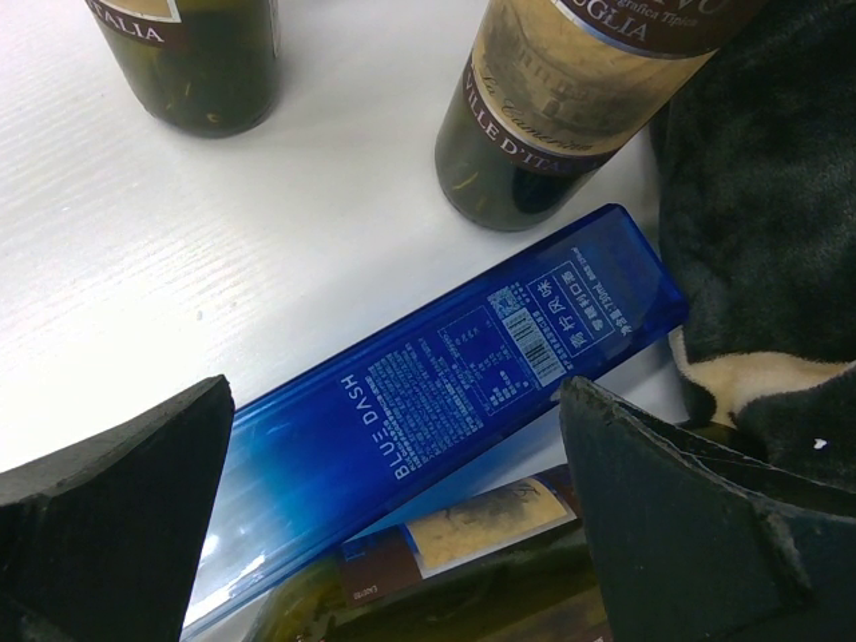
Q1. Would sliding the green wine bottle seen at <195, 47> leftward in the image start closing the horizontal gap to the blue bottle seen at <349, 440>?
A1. no

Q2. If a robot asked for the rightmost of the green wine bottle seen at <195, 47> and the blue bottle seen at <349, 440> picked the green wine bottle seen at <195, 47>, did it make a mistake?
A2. yes

